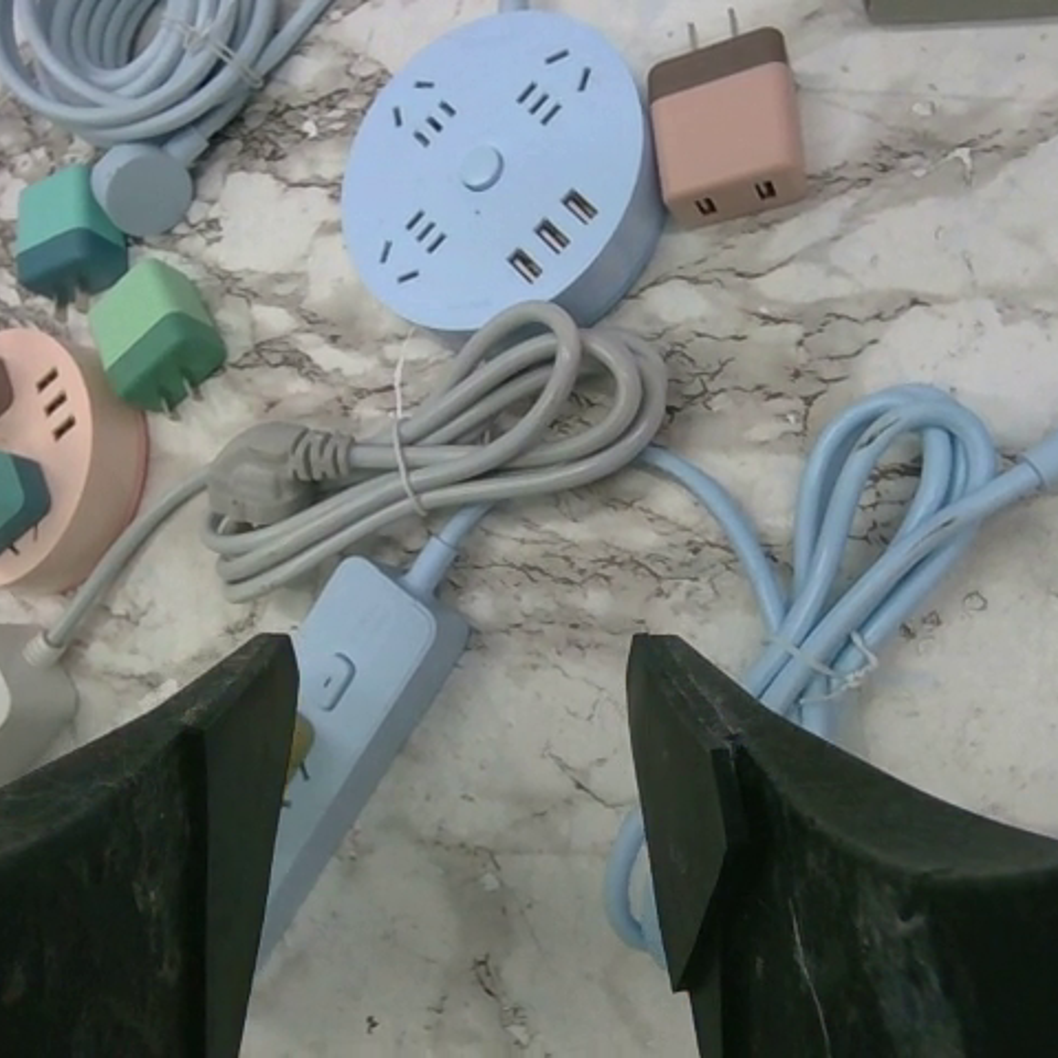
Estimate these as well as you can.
Scanning the image column by column from right to left, which do you reach first, the pink adapter @ [16, 397] or the round blue socket hub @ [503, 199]?
A: the pink adapter
B: the round blue socket hub
B: the round blue socket hub
If the robot pushed the green adapter @ [153, 325] sideways toward the round blue socket hub, would it push to the left or right, as seen by the camera?
A: left
B: right
B: right
Should a rope on the pink adapter @ [16, 397] be pulled leftwards to centre it in the frame?
A: no
B: yes
A: no
If y increases upward from the bottom of the image, is the y of the round blue socket hub minus the y of the pink adapter @ [16, 397] positive or negative?
A: positive
B: negative
A: positive
